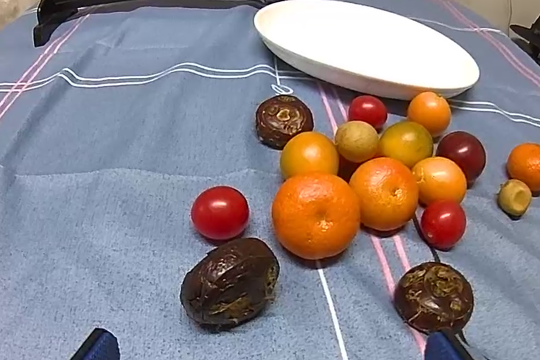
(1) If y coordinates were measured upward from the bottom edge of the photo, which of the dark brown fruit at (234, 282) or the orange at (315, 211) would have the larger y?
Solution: The orange
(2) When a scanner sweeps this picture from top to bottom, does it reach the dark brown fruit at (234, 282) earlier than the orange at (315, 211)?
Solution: No
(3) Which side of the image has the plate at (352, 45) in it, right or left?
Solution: Right
